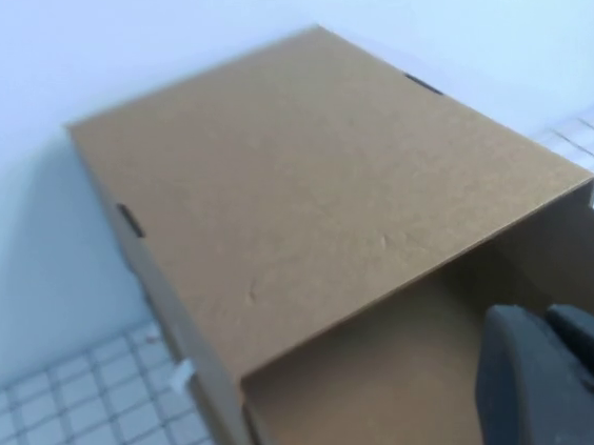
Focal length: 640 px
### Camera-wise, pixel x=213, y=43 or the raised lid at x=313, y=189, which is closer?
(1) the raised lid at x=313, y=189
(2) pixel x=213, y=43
1

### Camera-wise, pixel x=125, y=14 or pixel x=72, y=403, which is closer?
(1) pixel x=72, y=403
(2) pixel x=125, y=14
2

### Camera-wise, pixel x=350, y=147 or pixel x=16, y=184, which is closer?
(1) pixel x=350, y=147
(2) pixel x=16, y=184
1

